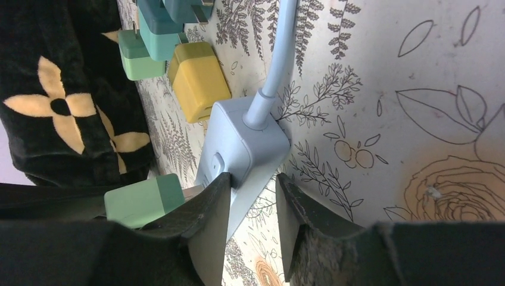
Sorting the strip and the green plug by pixel row counted from the top, smallest first, which ends up first in the list: the green plug or the strip?
Answer:
The strip.
Which way would a fan aimed from the green plug at the strip push the air, left or right as seen by the camera?
Answer:
Right.
If someone wants to set a spoon beside the green plug on the side opposite the gripper, which side, left or right, in the camera's view should they use?
Answer:
Left.
Plotting raw top-origin pixel (x, y) centers on a standard y-up chart, which point sits nearer the chart's top, the green plug or the strip?
Answer:
The green plug.
